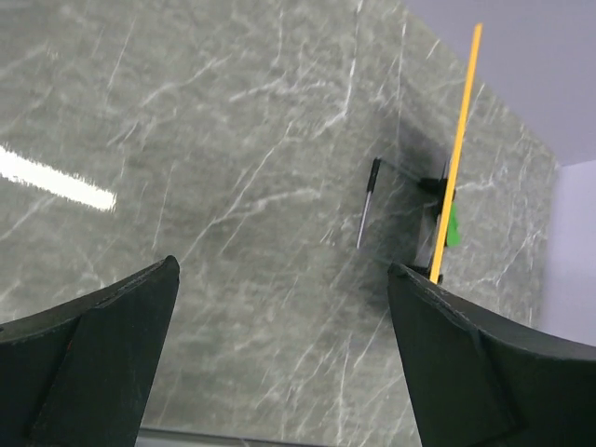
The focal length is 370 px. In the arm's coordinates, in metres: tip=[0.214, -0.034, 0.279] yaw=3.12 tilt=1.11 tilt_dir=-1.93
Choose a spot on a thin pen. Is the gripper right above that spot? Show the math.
Thin pen: pixel (373, 175)
Spot straight below the gripper: (146, 269)
Error right in the image: about 0.314 m
Error up in the image: about 0.145 m
Image right, in the arm's axes = (cos(yaw), sin(yaw)) = (cos(3.12), sin(3.12)) = (-1.000, 0.022)
Image up, in the arm's axes = (-sin(yaw), cos(yaw)) = (-0.022, -1.000)
Move = error right * image right + error up * image up = 0.314 * (-1.000, 0.022) + 0.145 * (-0.022, -1.000) = (-0.317, -0.138) m
Goal = tip + move = (0.214, -0.034) + (-0.317, -0.138) = (-0.103, -0.172) m
Length of the move = sqrt((-0.317)^2 + (-0.138)^2) = 0.346 m
Lined up (within 0.02 m)? 0.346 >= 0.02, so no
